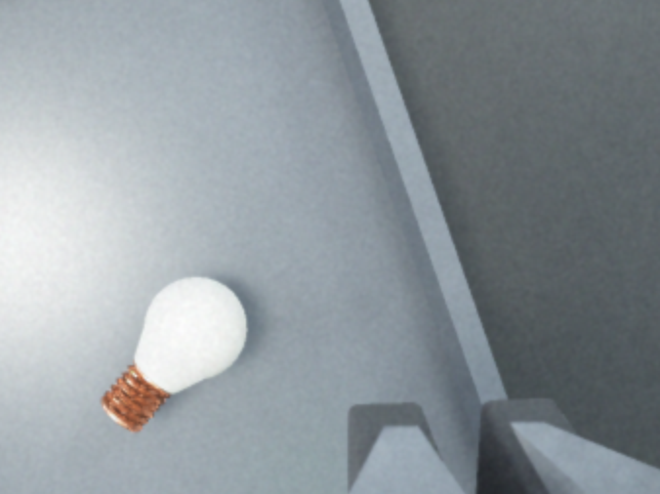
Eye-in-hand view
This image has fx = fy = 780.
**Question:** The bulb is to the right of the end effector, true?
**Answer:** No

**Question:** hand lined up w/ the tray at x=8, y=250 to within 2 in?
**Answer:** No

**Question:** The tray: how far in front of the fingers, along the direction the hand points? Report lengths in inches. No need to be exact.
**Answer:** Roughly 3 in

